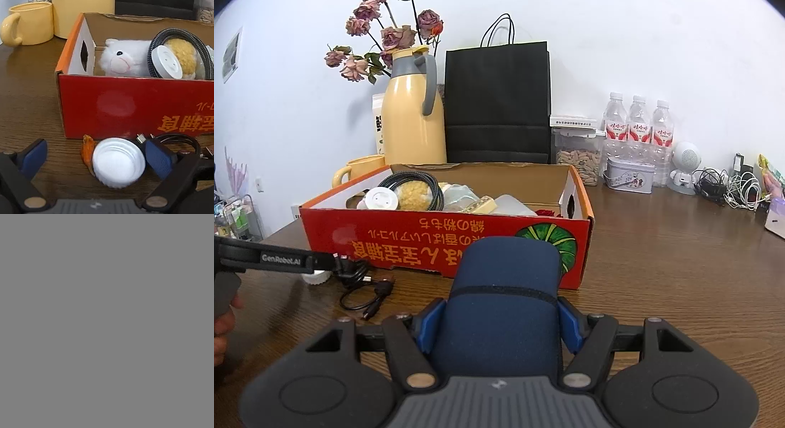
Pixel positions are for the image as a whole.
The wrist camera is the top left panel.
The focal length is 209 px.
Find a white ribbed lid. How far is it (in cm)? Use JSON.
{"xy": [119, 166], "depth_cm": 14.1}
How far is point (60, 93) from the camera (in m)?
0.163
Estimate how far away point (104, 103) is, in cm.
16.5
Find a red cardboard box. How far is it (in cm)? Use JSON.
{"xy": [181, 111], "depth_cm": 16.8}
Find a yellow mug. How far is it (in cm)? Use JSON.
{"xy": [30, 24], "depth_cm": 38.4}
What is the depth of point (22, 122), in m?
0.213
